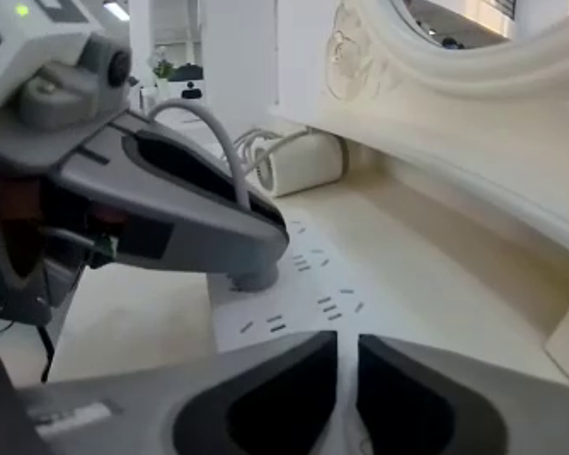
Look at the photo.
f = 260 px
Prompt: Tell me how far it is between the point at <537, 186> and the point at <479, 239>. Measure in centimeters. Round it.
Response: About 11 cm.

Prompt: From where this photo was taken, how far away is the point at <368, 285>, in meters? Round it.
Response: I'd say 0.18 m.

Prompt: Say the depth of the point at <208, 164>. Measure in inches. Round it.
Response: Roughly 6 in.

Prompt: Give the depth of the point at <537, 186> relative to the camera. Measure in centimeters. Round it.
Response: Approximately 11 cm.

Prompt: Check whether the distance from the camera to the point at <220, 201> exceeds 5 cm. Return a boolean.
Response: True

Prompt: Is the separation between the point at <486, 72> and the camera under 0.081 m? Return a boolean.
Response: False

